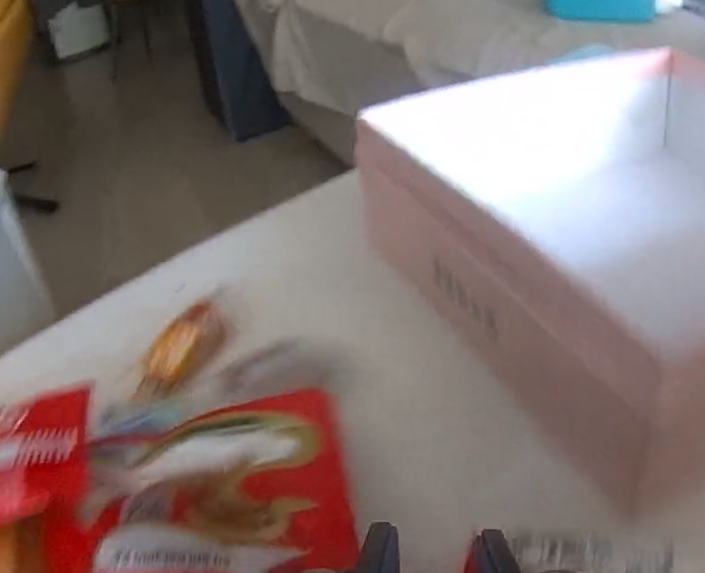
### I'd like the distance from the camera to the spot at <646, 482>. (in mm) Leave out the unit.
173

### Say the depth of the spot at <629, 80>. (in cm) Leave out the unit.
35.2

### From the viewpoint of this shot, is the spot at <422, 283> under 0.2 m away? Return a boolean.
false

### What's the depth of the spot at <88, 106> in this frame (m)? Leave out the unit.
2.645

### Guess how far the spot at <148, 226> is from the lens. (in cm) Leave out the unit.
161.0

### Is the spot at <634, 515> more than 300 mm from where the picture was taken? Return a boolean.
false

